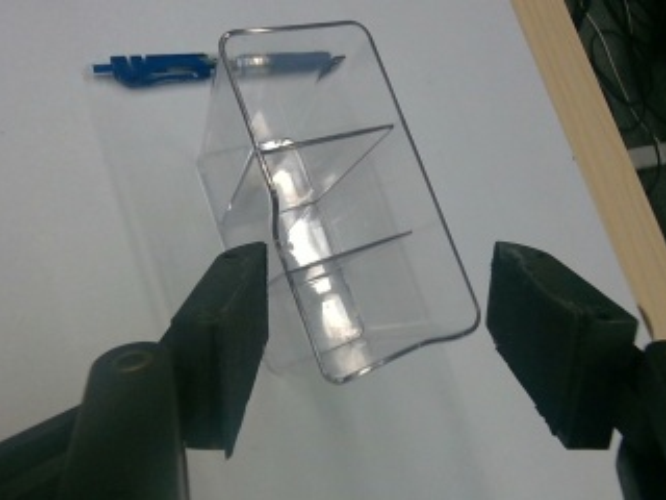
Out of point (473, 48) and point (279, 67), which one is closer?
point (279, 67)

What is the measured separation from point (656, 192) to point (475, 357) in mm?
1433

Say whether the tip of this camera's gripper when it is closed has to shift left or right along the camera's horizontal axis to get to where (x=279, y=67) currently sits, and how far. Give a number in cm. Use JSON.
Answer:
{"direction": "left", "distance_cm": 3.2}

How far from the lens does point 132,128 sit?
0.773 feet

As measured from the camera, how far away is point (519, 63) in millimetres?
350

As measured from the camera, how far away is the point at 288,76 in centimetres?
19.2

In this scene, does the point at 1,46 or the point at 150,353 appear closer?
the point at 150,353

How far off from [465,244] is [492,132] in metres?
0.09

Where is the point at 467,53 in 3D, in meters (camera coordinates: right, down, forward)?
(0.100, -0.146, 0.333)

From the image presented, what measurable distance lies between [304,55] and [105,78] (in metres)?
0.12

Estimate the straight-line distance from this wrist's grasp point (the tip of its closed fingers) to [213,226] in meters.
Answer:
0.15

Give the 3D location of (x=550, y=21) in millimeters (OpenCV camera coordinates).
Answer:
(198, -207, 405)

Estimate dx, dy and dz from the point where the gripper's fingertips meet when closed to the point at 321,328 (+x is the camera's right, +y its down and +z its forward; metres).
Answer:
(-0.016, 0.035, 0.129)

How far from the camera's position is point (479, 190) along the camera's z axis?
0.31m

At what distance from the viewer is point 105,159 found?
0.23 metres

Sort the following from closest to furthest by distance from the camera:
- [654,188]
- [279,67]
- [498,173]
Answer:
[279,67], [498,173], [654,188]

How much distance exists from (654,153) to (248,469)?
1.60 meters

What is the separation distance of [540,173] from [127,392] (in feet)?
1.09

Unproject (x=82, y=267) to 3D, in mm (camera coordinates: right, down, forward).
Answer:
(-118, 8, 213)

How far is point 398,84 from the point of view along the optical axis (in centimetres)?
30.4

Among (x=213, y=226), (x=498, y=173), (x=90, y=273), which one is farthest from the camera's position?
(x=498, y=173)

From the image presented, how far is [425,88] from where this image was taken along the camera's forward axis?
1.022ft

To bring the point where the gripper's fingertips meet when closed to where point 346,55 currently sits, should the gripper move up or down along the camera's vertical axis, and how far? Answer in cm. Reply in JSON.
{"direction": "up", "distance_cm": 8.7}

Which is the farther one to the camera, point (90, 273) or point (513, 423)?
point (513, 423)

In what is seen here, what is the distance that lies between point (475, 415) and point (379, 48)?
244 mm

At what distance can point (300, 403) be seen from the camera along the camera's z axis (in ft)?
0.77

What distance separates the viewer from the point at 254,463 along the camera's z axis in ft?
0.72
